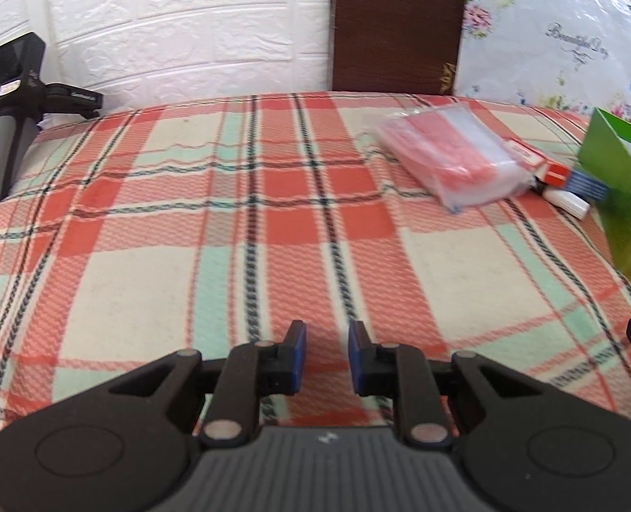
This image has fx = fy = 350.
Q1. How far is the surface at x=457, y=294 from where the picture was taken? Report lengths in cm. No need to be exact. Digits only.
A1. 18

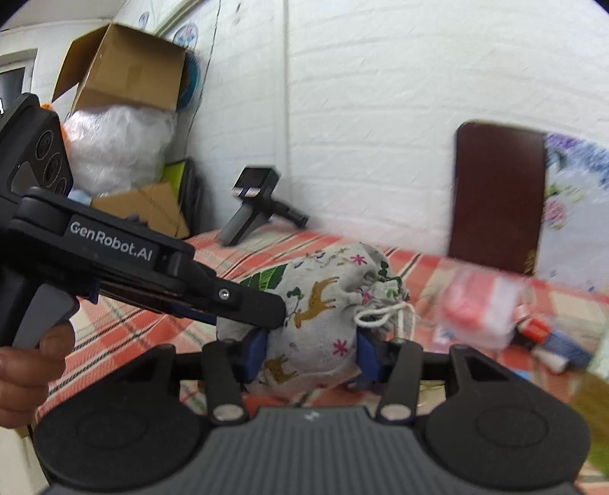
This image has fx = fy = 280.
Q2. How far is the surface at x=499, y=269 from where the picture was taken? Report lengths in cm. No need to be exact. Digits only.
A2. 42

